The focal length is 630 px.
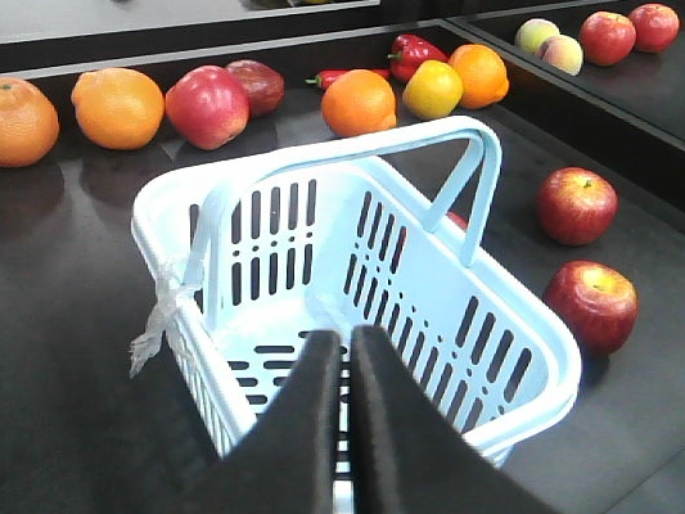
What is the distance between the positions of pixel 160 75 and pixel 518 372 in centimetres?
57.3

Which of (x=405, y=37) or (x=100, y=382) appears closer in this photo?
(x=100, y=382)

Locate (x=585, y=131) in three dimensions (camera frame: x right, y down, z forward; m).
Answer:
(0.325, -0.168, 0.840)

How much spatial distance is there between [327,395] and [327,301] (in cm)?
47.3

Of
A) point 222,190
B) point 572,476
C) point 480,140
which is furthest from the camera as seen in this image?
point 572,476

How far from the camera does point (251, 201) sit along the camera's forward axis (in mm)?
480

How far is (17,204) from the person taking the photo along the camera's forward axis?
63.5cm

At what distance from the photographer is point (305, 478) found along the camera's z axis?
0.071 m

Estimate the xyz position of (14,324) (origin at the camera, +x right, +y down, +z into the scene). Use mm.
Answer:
(-262, 53, 518)

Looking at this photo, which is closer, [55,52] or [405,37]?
[55,52]

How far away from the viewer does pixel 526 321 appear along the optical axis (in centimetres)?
38.1

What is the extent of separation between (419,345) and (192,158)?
1.260 ft

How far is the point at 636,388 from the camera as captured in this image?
1.764 feet

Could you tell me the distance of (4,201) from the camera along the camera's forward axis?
636mm

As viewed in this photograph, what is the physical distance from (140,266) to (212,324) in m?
0.259

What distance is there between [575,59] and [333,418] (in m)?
1.035

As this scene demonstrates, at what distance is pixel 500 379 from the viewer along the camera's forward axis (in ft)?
1.320

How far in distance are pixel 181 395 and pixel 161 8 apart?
82.0 cm

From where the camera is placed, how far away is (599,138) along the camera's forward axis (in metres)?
0.826

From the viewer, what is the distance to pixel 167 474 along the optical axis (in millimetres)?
435

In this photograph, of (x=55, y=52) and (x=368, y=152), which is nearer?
(x=368, y=152)

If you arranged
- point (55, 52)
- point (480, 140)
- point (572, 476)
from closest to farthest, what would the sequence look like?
point (480, 140) → point (572, 476) → point (55, 52)

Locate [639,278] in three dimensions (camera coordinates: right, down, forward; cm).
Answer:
(30.4, 2.1, 65.4)
